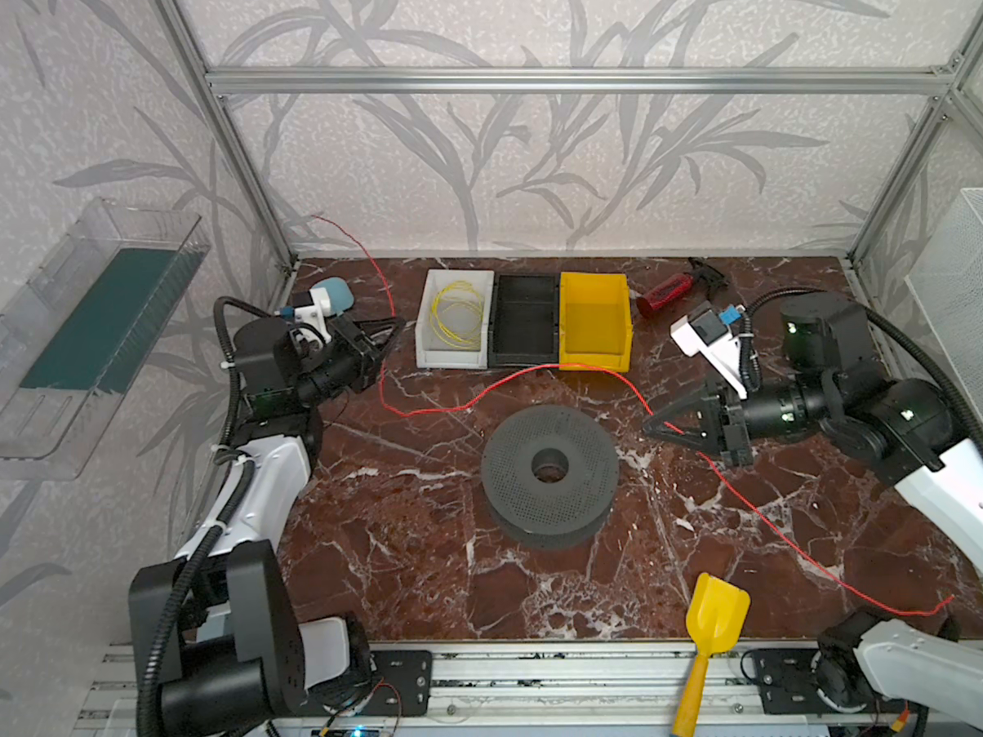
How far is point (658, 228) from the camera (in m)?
1.240
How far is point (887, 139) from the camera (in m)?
1.079
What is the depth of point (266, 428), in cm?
63.0
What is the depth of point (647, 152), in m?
1.101
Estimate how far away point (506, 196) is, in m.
1.174
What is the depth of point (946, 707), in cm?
55.3
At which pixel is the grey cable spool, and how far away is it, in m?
(553, 516), 0.824 m
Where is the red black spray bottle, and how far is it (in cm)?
(660, 293), 112.7 cm
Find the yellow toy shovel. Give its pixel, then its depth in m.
(718, 612), 0.800 m
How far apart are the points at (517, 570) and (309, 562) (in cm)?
29.7
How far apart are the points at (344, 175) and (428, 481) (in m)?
0.589
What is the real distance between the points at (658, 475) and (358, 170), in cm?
76.2
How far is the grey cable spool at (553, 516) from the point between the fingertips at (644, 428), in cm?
27.5
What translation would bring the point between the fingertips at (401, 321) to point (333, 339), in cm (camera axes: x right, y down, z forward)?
-6.6, 2.2, -7.6
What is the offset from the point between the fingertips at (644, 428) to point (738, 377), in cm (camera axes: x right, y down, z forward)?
7.9, -5.9, -5.8
